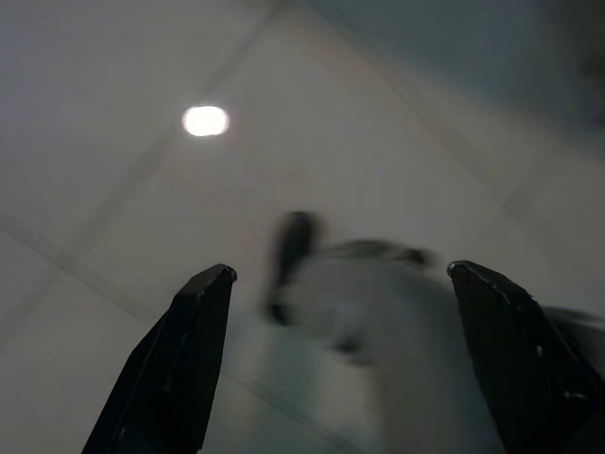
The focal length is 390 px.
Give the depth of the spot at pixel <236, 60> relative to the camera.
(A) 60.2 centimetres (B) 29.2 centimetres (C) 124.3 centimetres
A
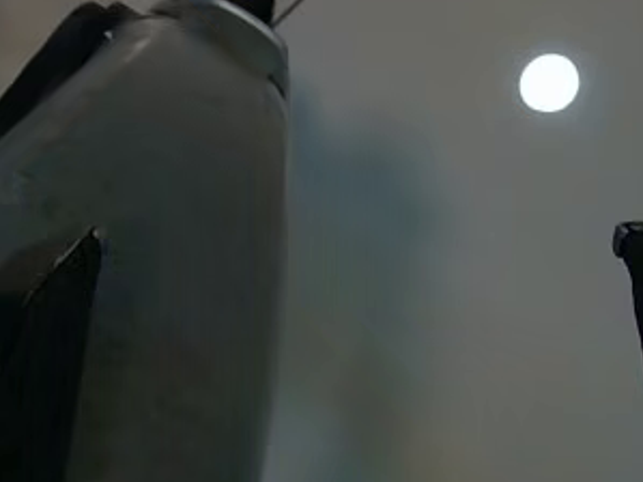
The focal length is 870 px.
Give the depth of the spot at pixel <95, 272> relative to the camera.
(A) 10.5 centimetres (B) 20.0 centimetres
A
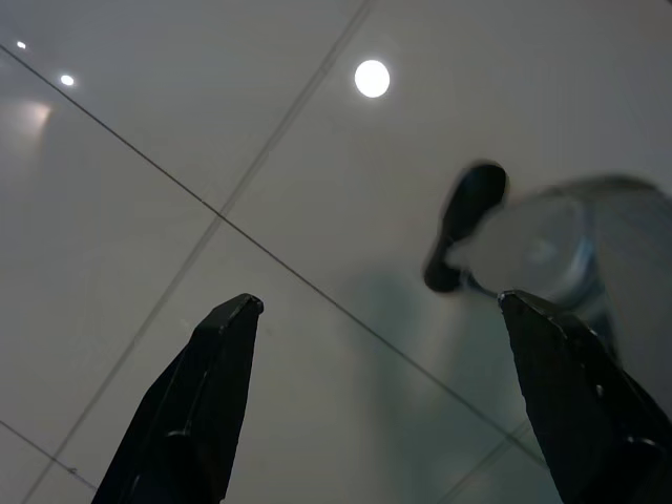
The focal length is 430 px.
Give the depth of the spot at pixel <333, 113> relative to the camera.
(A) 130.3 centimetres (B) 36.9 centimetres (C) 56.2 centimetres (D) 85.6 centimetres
C
